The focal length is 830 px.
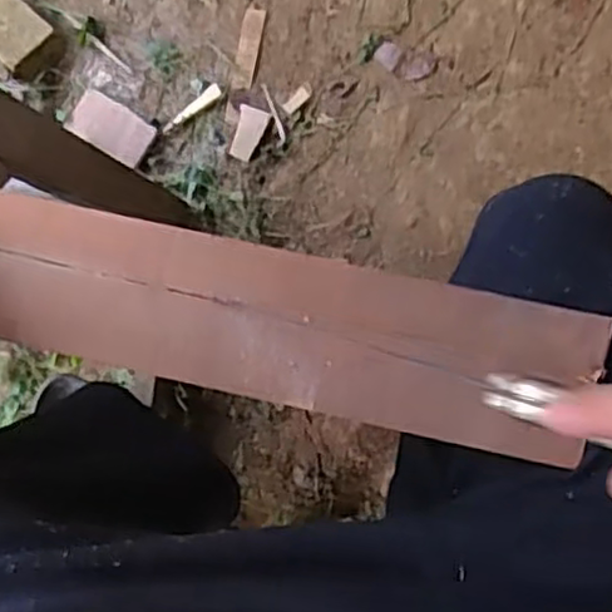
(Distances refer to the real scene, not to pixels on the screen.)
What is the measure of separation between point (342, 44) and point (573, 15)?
271 millimetres

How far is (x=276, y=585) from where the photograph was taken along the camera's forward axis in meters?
0.510

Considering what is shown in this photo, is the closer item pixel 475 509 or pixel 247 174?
pixel 475 509

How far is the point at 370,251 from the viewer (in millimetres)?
1073

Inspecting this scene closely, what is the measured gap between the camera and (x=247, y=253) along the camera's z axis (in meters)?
0.532

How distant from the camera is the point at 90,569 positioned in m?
0.508

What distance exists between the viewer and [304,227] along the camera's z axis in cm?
108.9

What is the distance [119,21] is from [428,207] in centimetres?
48.1

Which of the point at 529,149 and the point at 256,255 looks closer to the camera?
the point at 256,255

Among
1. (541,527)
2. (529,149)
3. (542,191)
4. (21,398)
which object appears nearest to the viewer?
(541,527)

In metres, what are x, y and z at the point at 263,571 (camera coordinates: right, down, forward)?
(-0.027, 0.168, 0.513)

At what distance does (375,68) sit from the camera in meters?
1.069

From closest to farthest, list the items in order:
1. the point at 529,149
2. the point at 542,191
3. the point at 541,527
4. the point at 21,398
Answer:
the point at 541,527
the point at 542,191
the point at 529,149
the point at 21,398

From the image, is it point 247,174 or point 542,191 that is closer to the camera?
point 542,191

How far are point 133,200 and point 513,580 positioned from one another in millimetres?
655

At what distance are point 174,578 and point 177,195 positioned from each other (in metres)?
0.680

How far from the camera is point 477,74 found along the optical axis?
3.382 ft

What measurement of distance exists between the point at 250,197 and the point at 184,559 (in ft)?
2.140

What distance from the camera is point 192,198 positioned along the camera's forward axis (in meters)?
1.107

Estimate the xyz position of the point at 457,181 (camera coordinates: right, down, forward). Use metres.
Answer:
(0.182, -0.147, 1.033)

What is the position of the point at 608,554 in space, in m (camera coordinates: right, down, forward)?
(0.179, 0.147, 0.478)

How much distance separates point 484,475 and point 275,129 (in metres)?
0.678

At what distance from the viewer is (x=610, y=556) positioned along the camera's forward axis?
0.478 meters
